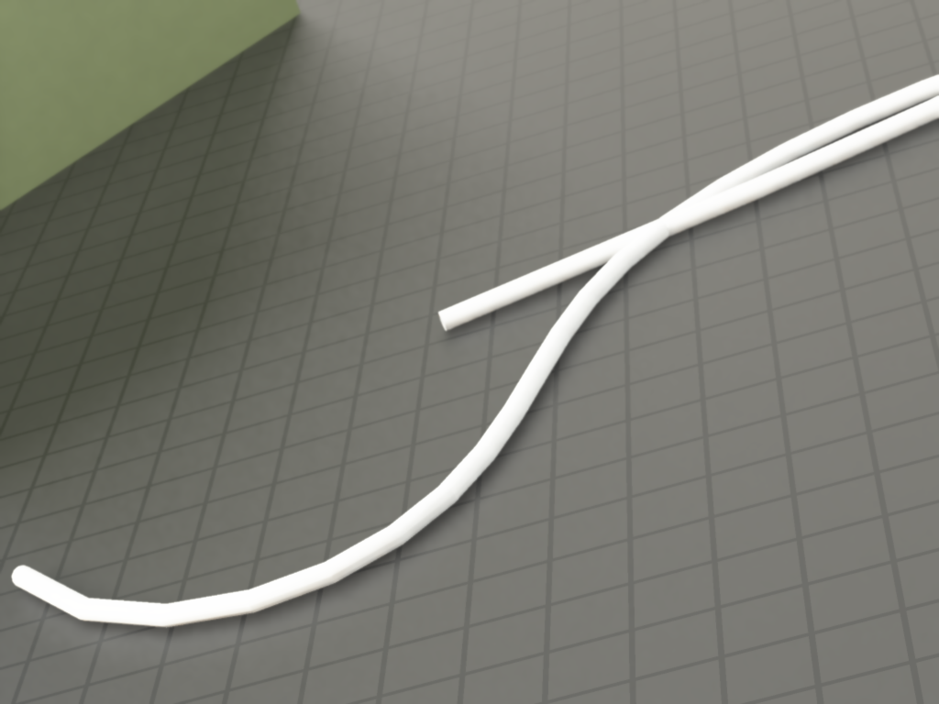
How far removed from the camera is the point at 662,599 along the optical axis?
39.2 cm

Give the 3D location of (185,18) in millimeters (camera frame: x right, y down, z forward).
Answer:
(-74, -87, 690)

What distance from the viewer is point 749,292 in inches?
18.64

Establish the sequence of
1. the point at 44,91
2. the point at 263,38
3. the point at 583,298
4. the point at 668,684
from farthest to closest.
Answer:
the point at 263,38, the point at 44,91, the point at 583,298, the point at 668,684

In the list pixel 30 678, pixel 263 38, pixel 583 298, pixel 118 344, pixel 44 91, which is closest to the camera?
pixel 30 678

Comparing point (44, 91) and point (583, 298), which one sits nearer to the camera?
point (583, 298)

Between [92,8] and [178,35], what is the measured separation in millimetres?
28

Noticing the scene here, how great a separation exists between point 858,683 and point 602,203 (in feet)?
0.628

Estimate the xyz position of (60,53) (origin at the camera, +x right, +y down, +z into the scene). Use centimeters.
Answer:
(-10.2, -7.4, 66.4)

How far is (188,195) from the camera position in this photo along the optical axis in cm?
61.8

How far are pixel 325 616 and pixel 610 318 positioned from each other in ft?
0.302

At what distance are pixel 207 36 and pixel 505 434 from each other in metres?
0.273

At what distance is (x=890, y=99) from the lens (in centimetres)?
52.0

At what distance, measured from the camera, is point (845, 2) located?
58.6 centimetres

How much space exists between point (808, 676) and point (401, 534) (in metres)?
0.091

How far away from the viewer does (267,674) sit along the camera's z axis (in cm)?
41.2

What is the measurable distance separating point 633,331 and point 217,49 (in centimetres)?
25.4

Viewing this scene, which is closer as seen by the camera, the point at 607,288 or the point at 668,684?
the point at 668,684

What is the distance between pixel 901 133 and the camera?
20.13 inches

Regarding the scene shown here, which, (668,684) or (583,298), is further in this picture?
(583,298)

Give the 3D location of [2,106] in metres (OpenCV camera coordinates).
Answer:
(-0.115, -0.060, 0.653)

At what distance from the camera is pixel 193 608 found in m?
0.432

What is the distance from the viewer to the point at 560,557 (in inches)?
16.26
